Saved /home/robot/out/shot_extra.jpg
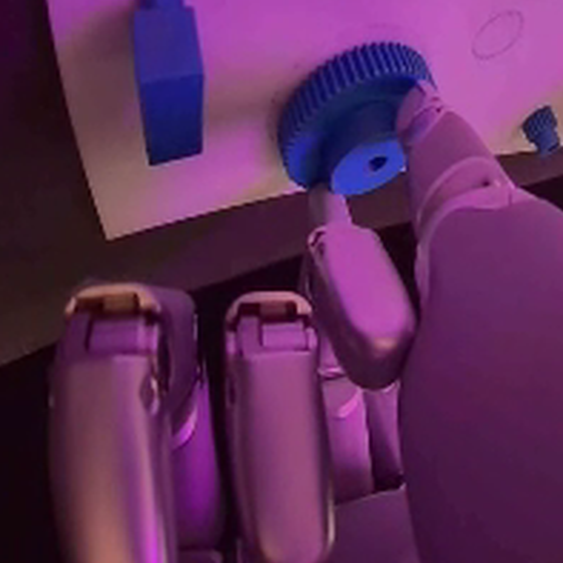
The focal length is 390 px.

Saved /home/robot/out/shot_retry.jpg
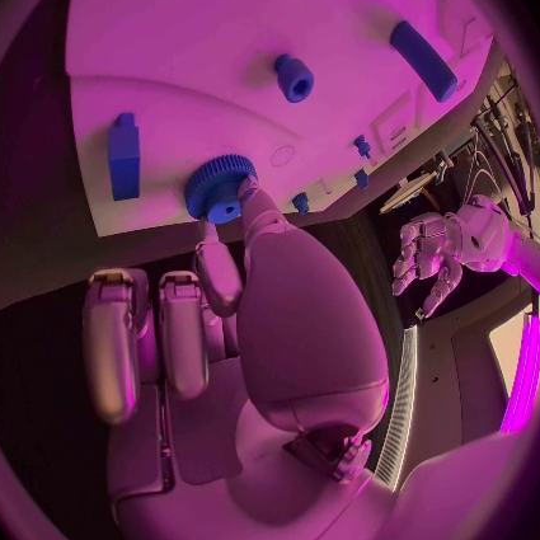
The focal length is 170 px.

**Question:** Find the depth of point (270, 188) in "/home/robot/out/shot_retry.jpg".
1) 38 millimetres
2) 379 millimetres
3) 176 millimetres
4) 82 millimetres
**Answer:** 3) 176 millimetres

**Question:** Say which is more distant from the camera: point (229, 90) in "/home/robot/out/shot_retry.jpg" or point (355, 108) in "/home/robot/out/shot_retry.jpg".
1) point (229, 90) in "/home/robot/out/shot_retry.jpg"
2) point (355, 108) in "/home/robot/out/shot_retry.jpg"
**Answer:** 2) point (355, 108) in "/home/robot/out/shot_retry.jpg"

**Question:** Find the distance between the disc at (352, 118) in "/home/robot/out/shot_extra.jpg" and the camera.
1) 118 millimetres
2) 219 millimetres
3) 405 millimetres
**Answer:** 1) 118 millimetres

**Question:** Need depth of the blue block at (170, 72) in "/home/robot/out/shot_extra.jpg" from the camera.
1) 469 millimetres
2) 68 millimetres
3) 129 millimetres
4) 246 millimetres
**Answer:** 2) 68 millimetres

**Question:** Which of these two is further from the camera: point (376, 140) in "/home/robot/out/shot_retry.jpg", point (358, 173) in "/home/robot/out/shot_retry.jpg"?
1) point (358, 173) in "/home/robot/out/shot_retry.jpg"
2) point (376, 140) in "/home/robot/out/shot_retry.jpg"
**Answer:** 1) point (358, 173) in "/home/robot/out/shot_retry.jpg"

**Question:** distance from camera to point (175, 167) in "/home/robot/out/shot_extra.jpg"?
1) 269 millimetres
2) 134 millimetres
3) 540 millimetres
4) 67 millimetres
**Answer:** 2) 134 millimetres

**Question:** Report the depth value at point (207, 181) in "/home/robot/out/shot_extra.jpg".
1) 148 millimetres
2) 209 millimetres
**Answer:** 1) 148 millimetres

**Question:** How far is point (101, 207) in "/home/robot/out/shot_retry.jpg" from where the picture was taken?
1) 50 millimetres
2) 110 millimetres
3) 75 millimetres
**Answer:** 3) 75 millimetres

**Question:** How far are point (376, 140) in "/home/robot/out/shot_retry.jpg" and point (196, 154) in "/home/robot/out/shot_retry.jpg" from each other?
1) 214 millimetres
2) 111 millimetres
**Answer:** 1) 214 millimetres

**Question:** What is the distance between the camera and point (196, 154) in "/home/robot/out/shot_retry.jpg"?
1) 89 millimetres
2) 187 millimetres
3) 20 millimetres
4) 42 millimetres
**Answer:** 1) 89 millimetres

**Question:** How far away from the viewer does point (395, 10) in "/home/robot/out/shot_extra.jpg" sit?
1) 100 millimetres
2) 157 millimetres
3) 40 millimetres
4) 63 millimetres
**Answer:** 1) 100 millimetres

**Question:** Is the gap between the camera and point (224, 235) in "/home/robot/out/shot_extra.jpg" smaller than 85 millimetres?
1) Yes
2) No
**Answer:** 2) No

